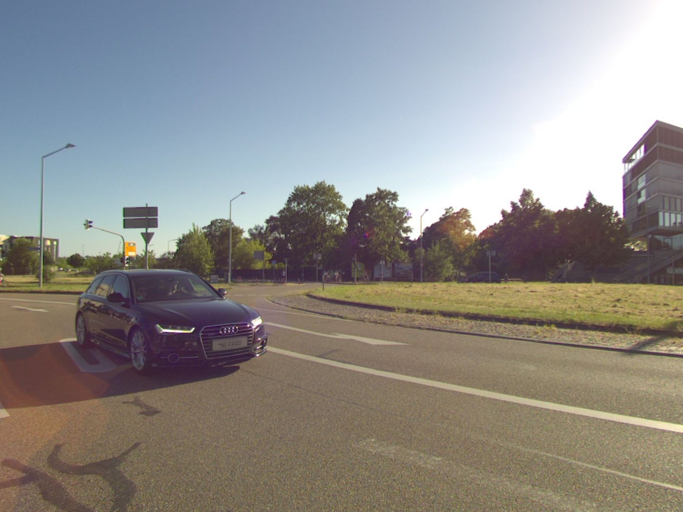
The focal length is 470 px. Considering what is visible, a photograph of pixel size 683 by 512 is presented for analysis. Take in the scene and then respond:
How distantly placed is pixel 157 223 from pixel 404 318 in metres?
18.2

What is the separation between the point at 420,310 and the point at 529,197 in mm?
59545

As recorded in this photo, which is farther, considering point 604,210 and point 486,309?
point 604,210

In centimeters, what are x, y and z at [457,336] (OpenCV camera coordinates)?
(244, 165, 1006)

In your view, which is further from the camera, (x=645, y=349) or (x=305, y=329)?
(x=305, y=329)

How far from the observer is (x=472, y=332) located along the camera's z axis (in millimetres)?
10328

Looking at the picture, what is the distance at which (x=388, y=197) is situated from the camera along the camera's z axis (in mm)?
79441

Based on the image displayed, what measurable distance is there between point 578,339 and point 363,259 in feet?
231

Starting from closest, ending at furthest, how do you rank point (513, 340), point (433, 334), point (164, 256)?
1. point (513, 340)
2. point (433, 334)
3. point (164, 256)

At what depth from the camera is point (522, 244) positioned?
65104 millimetres

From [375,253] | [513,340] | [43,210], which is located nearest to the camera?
[513,340]

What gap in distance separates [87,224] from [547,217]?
57498mm

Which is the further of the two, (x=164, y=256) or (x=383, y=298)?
(x=164, y=256)

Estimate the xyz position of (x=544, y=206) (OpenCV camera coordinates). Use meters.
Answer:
(28.52, -6.78, 67.81)

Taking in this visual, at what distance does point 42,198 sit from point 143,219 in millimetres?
12955

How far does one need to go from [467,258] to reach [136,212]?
51.4m

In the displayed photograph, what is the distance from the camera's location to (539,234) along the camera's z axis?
6420cm

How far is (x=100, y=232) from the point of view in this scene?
4384cm

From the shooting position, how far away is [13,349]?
8.46 m

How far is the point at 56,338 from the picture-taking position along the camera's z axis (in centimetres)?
988

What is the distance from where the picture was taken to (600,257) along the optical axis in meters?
61.9

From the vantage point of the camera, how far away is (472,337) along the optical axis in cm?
990

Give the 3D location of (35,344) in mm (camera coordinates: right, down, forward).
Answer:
(-6175, 1735, 9072)
